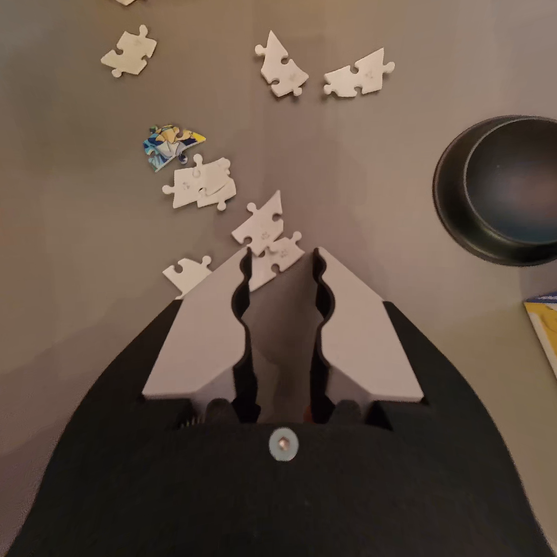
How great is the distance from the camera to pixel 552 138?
0.132 meters

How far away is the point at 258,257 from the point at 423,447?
0.123m

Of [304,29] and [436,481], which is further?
[304,29]

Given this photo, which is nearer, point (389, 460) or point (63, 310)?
point (389, 460)

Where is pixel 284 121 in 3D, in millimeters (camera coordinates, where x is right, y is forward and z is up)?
(5, 162, 105)

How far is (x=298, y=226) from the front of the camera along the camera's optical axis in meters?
0.157

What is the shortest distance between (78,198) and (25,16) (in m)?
0.152

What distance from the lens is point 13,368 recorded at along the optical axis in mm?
168

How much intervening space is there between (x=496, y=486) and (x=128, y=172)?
8.68 inches

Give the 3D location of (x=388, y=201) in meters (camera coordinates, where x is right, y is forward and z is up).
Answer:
(0.069, 0.152, 0.048)

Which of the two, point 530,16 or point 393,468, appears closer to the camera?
point 393,468

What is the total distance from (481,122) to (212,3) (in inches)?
7.82

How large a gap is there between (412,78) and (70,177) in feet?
0.785

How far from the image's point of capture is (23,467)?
0.162 m

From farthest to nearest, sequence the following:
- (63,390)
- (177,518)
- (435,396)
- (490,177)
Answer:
(63,390) → (490,177) → (435,396) → (177,518)

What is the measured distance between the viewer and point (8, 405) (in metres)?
0.167

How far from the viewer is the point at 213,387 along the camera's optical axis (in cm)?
6.6

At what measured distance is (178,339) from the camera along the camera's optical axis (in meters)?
0.078

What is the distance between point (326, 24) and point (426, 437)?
0.233 m

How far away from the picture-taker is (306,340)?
0.151 m

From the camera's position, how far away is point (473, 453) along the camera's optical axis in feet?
0.170

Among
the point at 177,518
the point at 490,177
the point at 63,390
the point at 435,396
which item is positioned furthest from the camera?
the point at 63,390

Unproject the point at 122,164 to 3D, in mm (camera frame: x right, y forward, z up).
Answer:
(-107, 171, 79)
